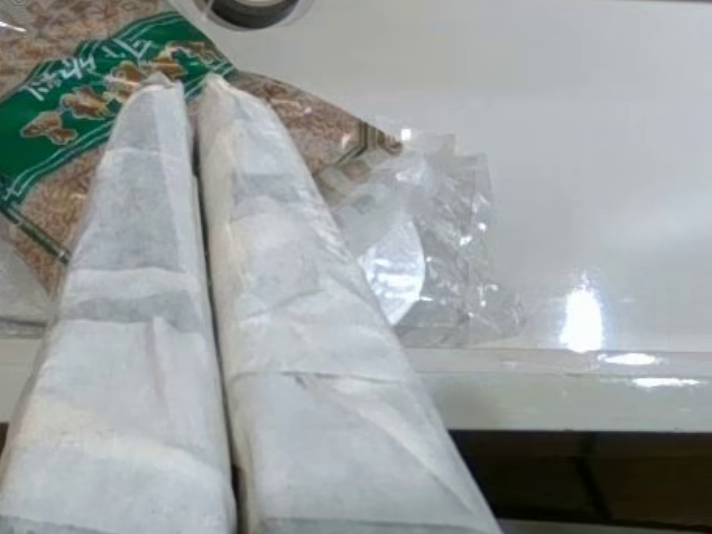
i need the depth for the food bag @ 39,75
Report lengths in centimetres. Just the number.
46.1
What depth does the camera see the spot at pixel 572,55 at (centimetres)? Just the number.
66.1
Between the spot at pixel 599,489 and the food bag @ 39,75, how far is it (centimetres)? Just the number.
73.6
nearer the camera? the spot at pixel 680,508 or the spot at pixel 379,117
spot at pixel 379,117
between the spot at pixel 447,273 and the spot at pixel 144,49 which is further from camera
spot at pixel 447,273
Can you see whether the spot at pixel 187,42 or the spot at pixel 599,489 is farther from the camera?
spot at pixel 599,489
